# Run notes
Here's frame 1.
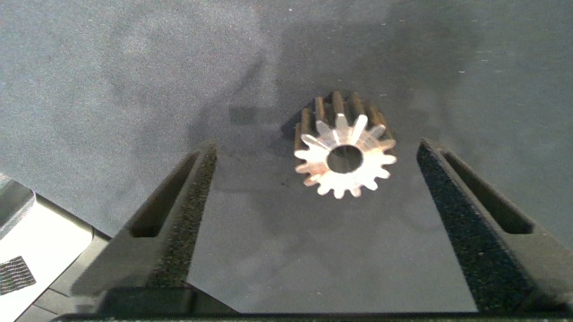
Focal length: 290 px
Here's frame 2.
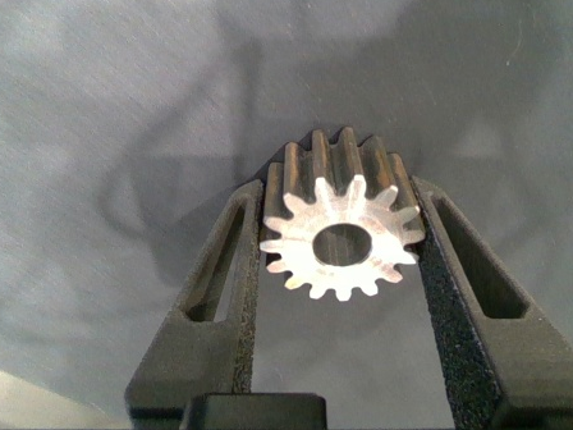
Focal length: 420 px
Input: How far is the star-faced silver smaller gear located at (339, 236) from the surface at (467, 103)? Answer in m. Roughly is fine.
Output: 0.05 m.
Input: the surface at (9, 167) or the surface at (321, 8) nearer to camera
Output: The surface at (321, 8).
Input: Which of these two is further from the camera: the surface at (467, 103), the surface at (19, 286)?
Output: The surface at (19, 286).
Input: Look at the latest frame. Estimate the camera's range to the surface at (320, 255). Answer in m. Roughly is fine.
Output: 0.11 m.
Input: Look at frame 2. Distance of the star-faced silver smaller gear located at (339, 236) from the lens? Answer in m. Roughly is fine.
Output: 0.11 m.
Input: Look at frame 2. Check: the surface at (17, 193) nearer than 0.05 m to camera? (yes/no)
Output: No.
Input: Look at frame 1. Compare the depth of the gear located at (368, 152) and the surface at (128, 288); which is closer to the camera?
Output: The surface at (128, 288).
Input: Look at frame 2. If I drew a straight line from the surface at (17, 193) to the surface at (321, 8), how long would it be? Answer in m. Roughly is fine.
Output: 0.10 m.
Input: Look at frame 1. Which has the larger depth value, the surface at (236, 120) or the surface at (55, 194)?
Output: The surface at (55, 194).
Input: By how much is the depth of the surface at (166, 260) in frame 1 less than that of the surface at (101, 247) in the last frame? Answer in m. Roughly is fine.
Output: 0.06 m.
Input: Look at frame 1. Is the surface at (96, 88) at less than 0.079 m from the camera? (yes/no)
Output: No.
